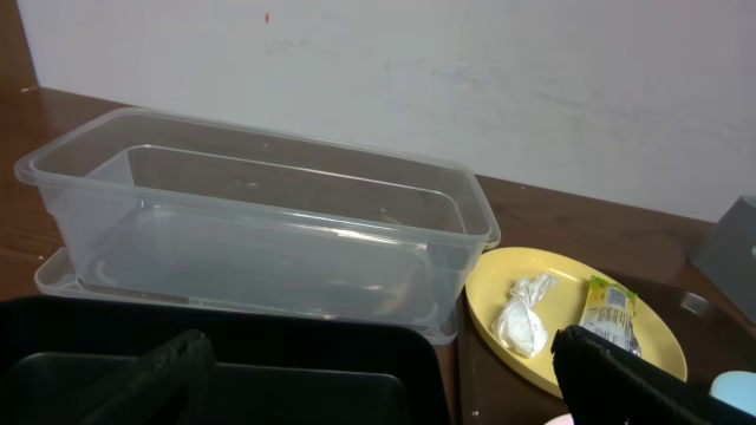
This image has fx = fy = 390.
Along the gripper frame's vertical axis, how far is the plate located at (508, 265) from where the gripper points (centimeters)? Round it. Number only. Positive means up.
-15
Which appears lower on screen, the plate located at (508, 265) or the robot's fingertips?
the robot's fingertips
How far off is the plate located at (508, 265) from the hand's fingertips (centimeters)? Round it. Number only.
33
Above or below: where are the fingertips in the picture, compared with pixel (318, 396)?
above
